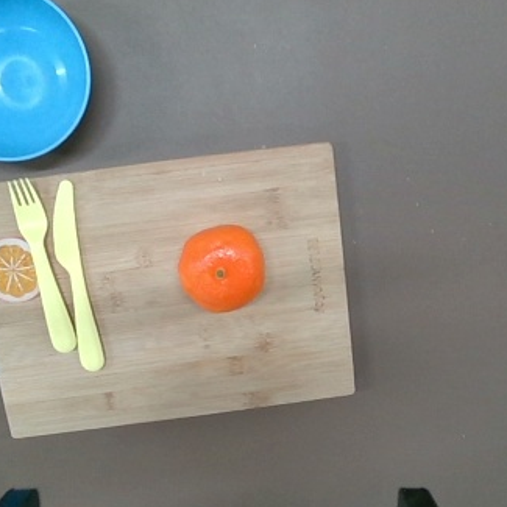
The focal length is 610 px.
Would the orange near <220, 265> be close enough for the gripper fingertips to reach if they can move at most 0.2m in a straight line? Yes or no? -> no
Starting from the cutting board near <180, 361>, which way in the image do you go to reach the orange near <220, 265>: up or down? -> up
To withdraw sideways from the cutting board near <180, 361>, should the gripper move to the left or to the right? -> right
